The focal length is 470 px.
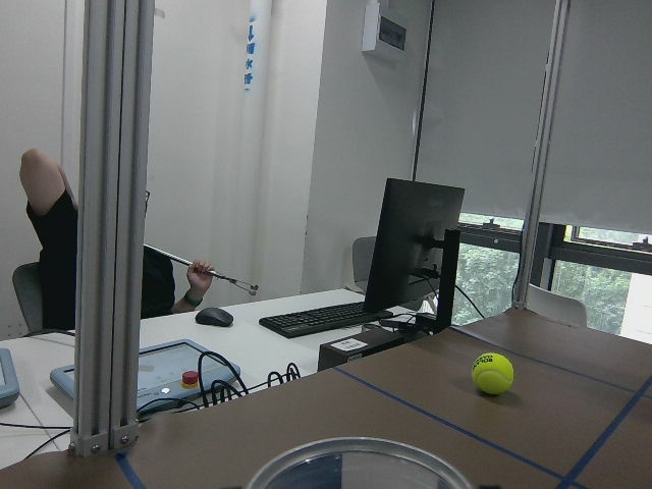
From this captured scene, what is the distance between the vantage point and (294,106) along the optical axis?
8.067ft

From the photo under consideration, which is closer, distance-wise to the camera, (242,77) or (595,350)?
(595,350)

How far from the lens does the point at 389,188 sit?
1050mm

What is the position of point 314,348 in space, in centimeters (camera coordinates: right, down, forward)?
(-3.0, 26.1, 120.3)

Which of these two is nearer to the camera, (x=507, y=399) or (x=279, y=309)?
(x=507, y=399)

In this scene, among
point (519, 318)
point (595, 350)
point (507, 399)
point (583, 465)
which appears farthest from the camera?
point (519, 318)

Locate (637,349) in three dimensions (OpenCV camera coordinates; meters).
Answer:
(0.735, 0.245, 1.112)

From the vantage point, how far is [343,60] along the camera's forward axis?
2.450m

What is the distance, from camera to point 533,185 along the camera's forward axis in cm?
134.7

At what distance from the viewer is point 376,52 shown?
8.411 ft

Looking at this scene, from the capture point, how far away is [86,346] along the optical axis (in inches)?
19.96

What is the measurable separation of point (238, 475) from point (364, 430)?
191 millimetres

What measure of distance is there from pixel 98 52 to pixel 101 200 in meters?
0.147

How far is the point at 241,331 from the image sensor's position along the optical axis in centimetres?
126.9

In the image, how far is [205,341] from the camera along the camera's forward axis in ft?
3.857

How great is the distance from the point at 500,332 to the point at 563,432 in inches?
18.68

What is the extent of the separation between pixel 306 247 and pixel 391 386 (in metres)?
1.695

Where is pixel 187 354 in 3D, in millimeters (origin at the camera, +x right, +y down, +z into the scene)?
(-299, 233, 1023)

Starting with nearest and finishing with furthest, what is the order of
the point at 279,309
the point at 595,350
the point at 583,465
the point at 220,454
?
the point at 220,454
the point at 583,465
the point at 595,350
the point at 279,309

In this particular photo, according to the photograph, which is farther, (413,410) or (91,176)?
(413,410)

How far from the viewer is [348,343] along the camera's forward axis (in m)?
1.074

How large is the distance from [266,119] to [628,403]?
220.9 centimetres

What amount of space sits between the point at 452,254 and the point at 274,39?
6.029 ft
